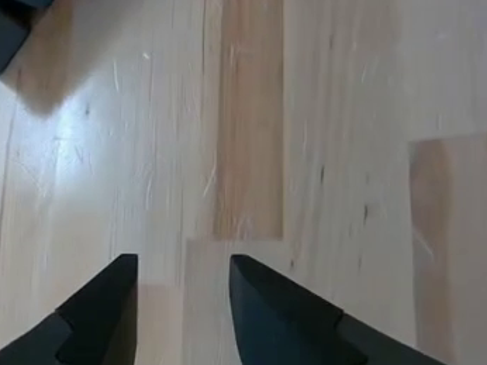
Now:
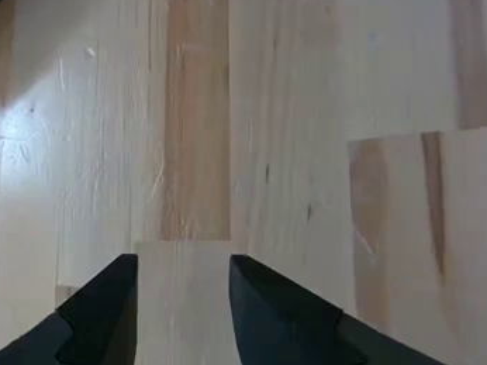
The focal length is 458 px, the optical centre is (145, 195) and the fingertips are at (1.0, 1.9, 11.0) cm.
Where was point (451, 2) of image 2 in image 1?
out of view
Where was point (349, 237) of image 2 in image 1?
[409, 238]
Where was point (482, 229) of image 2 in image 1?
out of view
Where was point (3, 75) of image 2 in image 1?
[58, 79]
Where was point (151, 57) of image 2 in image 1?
[204, 59]
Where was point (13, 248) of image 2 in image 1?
[67, 245]
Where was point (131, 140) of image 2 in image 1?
[184, 141]
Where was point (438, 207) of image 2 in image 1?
out of view
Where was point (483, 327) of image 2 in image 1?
out of view
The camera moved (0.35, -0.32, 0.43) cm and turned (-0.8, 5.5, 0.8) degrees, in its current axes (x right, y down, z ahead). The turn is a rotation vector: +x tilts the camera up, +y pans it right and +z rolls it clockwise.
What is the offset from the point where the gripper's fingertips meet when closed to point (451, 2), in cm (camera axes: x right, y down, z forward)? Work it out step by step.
In image 1: out of view, so can't triangulate
Estimated depth ≈ 15.3 cm
Right of the camera ≈ 10.4 cm
Down from the camera ≈ -6.6 cm
Offset = (right, down, depth) - fingertips = (10.4, -6.6, 15.3) - (1.0, 1.9, 11.0) = (9.4, -8.5, 4.3) cm
Would closing now pinch that exact spot? no
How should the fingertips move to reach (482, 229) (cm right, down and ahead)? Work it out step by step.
In image 1: out of view, so can't triangulate
Estimated depth ≈ 13.8 cm
Right of the camera = (x - centre x) · depth / focal length = (482 - 145) · 13.8 / 458 = 10.2 cm
Down from the camera = (y - centre y) · depth / focal length = (229 - 195) · 13.8 / 458 = 1.0 cm
Offset = (right, down, depth) - fingertips = (10.2, 1.0, 13.8) - (1.0, 1.9, 11.0) = (9.2, -0.9, 2.8) cm
Would closing now pinch that exact spot? no
